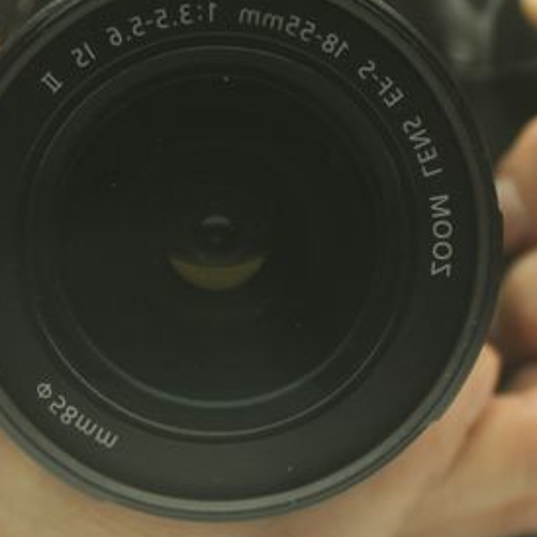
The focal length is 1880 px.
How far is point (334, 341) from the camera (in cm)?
22.2
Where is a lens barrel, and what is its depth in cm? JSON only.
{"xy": [216, 236], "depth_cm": 22.8}
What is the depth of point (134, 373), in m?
0.221
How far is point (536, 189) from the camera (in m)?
0.262
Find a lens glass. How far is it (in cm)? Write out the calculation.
Location: (214, 236)
Edge pixels: (167, 396), (265, 79)
Apparent size = sqrt((265 - 167)^2 + (396 - 79)^2) = 332 px
True size: about 4.0 cm
Depth = focal length * true size / apparent size = 1880 * 4.0 / 332 = 22.7 cm
